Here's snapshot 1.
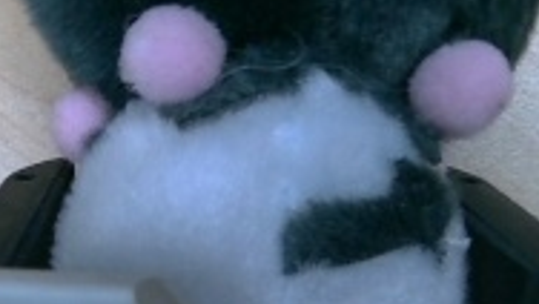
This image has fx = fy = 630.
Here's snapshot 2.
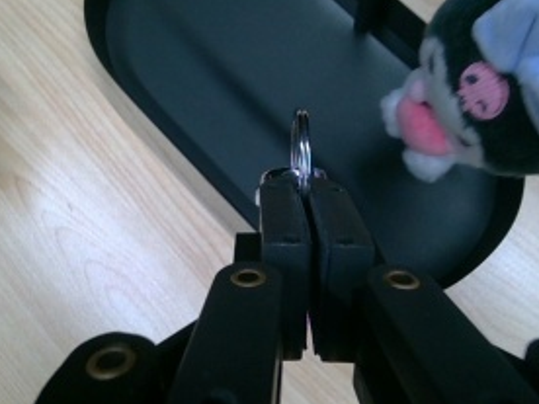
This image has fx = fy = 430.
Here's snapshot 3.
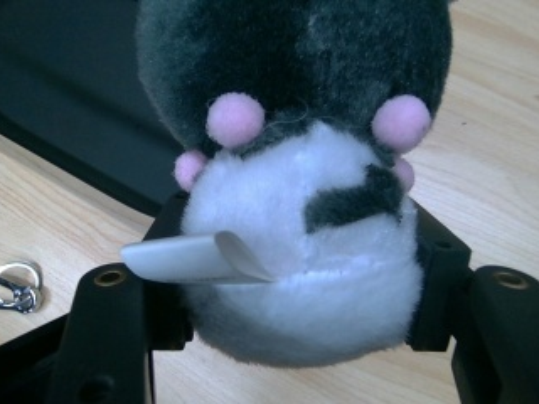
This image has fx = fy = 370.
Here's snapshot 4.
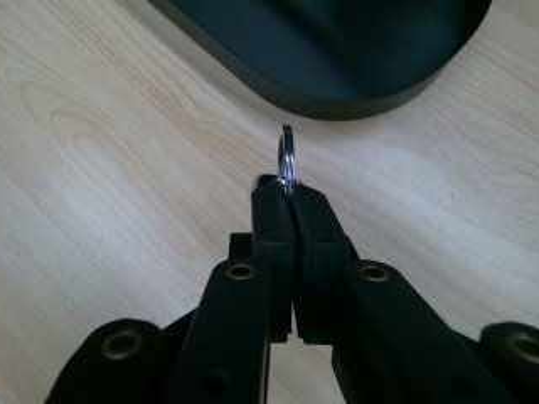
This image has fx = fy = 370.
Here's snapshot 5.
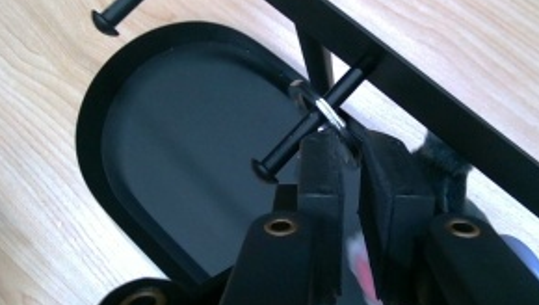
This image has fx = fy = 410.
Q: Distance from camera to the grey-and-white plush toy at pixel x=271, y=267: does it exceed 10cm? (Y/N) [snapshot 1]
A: N
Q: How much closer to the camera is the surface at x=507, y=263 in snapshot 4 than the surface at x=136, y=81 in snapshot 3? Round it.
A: 7cm
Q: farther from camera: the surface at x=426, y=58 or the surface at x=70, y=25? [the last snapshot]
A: the surface at x=70, y=25
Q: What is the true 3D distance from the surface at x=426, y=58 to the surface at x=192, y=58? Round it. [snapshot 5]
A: 18cm
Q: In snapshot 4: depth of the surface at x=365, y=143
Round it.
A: 21cm
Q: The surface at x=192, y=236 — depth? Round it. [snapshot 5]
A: 29cm
